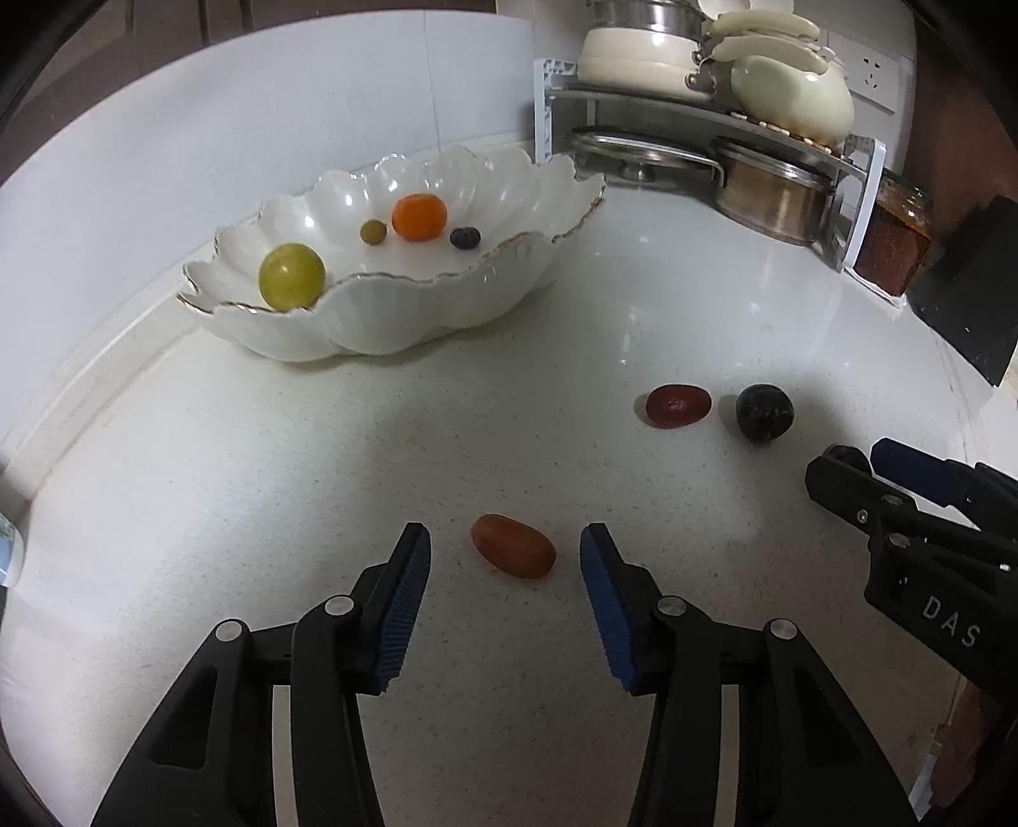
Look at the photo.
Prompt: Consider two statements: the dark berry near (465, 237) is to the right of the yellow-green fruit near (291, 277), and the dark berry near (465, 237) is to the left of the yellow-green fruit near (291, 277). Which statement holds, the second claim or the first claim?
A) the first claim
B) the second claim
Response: A

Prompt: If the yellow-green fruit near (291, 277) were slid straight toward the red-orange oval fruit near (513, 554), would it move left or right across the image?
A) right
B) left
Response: A

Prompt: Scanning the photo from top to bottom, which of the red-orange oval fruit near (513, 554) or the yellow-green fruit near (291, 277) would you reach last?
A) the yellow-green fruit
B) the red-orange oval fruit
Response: B

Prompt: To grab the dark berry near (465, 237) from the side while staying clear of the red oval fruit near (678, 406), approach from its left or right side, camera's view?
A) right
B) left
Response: B

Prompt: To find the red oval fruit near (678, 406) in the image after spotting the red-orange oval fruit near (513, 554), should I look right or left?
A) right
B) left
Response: A

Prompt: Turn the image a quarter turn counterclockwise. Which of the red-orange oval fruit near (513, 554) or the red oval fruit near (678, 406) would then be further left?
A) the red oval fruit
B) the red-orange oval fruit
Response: A

